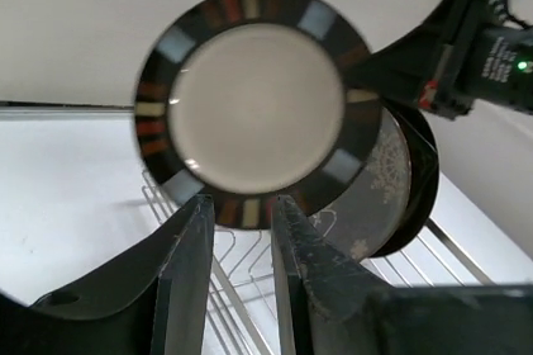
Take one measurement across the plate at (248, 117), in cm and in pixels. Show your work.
Real span ≈ 19.1 cm
Opposite edges: (135, 134), (348, 87)
Span in the image = √((348 - 135)² + (134 - 87)²) = 218 px
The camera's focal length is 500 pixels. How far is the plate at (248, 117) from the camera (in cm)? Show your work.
Distance = focal length · real span / span in the image = 500 · 19.1 / 218 = 43.8 cm
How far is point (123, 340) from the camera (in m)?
0.061
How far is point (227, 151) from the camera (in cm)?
43.6
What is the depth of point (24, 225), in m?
0.543
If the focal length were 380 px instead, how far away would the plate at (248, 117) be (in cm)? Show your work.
Distance = focal length · real span / span in the image = 380 · 19.1 / 218 = 33.3 cm
